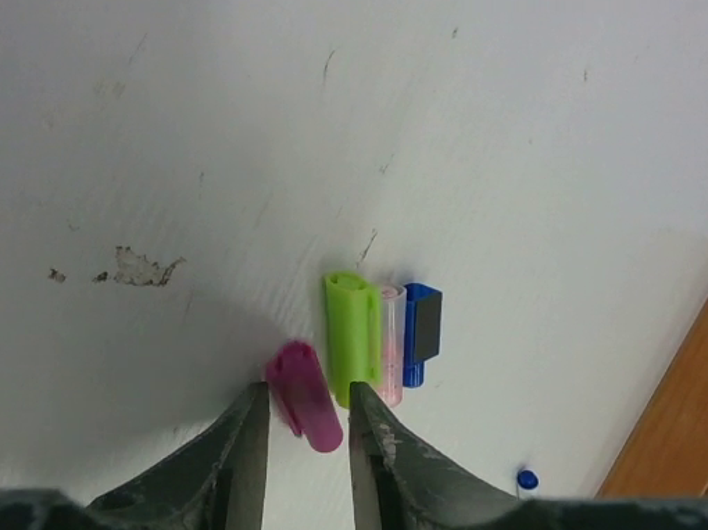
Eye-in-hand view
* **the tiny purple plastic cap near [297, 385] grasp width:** 1.5 centimetres.
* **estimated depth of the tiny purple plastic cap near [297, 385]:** 14.6 centimetres.
